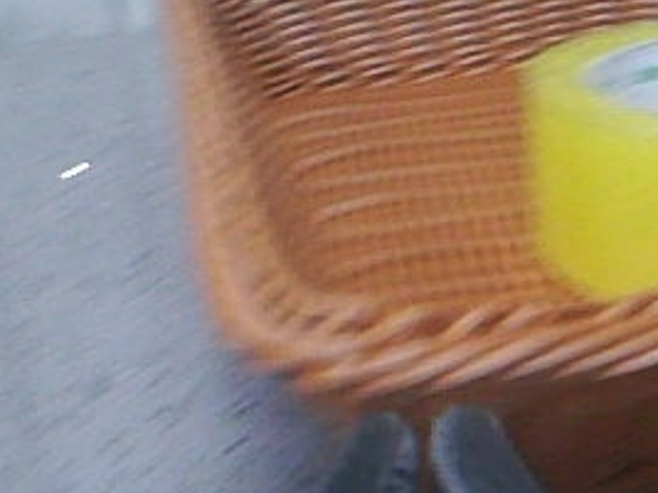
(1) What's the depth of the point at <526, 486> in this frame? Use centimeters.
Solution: Around 9.5 centimeters.
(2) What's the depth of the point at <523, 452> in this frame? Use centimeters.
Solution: Around 21.4 centimeters.
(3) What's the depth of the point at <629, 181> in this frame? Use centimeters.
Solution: Around 28.4 centimeters.
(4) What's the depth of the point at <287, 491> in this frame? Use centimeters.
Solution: Around 27.0 centimeters.
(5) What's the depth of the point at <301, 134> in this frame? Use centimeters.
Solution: Around 43.9 centimeters.
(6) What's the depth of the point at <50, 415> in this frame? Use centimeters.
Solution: Around 30.8 centimeters.
